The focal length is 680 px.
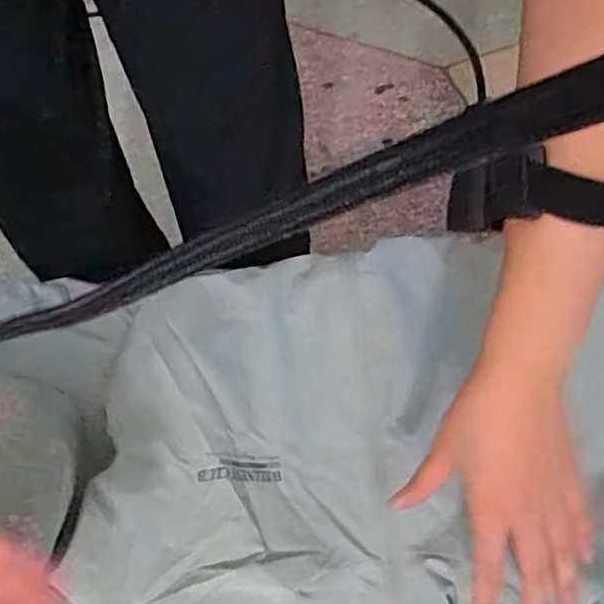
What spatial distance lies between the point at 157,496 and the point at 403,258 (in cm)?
30.8

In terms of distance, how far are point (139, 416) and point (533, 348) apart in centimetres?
31.3

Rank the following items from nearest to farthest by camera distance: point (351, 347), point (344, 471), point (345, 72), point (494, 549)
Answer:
point (494, 549) < point (344, 471) < point (351, 347) < point (345, 72)

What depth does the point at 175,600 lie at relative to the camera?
472mm

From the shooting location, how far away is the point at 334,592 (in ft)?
1.584

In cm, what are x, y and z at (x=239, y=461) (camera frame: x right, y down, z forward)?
(-5.0, 12.9, 53.0)

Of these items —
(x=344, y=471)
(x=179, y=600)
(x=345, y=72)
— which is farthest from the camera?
(x=345, y=72)

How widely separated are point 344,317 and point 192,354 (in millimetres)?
137

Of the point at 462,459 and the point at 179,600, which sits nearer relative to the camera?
the point at 462,459

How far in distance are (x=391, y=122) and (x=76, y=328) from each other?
105.8 cm

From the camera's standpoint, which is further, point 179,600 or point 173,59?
point 173,59

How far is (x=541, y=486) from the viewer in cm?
38.9

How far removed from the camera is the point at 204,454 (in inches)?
20.63

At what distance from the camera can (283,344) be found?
0.600 m

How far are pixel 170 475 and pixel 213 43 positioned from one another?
14.88 inches

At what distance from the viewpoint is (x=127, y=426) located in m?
0.533

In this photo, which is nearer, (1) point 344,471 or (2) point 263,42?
(1) point 344,471

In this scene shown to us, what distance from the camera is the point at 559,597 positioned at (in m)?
0.404

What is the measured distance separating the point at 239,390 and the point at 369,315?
13.2cm

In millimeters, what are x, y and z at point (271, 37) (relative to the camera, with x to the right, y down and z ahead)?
(-26, -228, 627)

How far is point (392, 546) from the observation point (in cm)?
49.0

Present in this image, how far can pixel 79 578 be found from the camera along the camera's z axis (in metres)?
0.490

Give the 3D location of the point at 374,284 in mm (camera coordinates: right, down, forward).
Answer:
(66, -13, 616)
